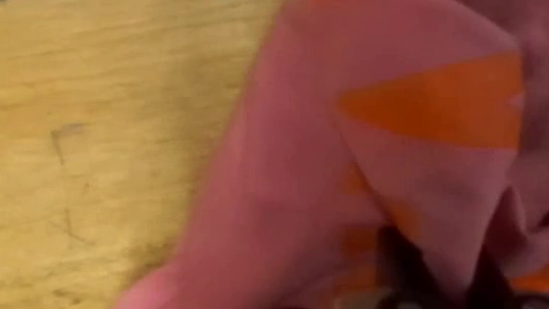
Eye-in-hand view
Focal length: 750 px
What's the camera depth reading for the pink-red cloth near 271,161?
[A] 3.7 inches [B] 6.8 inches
[B]

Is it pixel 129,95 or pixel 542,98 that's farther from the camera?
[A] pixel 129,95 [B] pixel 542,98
[A]

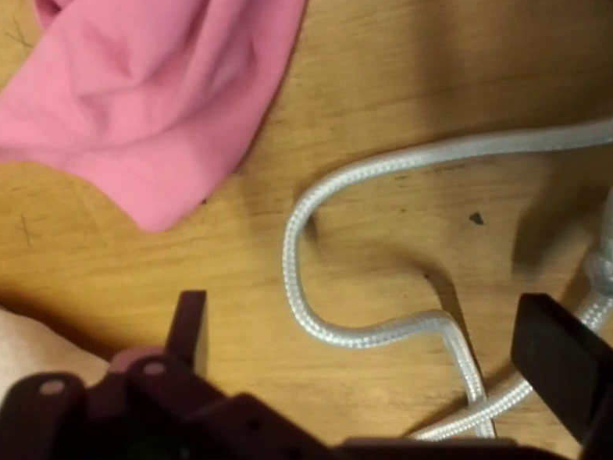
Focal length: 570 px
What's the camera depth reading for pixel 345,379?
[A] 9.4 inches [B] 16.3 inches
[A]

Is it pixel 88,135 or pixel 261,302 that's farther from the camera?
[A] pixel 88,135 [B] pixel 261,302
[B]

